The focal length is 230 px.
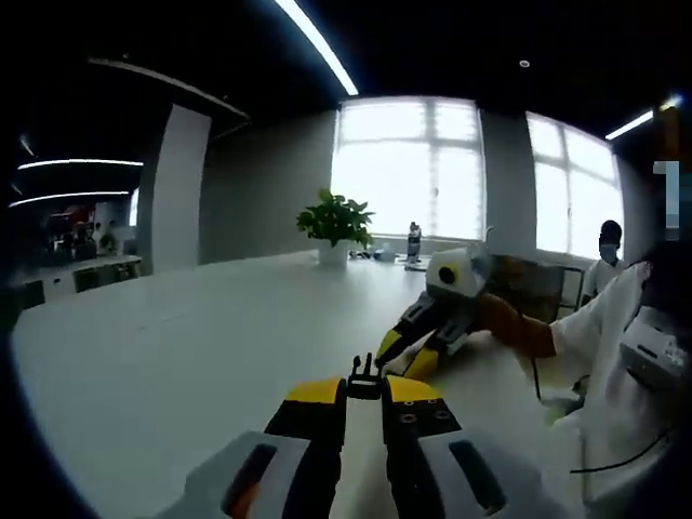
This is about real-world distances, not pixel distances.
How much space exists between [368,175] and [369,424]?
102.25 inches

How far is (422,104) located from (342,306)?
275.2 centimetres

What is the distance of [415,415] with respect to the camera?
68 mm

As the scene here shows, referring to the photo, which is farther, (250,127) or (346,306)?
(250,127)

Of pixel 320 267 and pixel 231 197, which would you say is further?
pixel 231 197

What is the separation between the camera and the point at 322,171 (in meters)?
2.47

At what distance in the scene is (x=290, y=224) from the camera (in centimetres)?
266.3

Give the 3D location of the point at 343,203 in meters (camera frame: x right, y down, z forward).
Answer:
(-0.064, -0.333, 1.074)

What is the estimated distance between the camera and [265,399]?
0.618 feet

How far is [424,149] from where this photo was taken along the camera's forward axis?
221.2 centimetres

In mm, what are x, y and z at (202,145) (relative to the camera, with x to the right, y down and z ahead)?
(-2007, -1658, 2137)

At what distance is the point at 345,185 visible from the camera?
8.340ft

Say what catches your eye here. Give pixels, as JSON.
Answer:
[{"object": "white table", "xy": [162, 357]}]

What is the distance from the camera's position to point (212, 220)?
3028 millimetres

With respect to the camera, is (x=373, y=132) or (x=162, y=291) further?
(x=373, y=132)

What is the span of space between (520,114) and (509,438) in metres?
3.09

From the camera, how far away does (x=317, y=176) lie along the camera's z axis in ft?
8.19

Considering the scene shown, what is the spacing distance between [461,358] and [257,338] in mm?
296
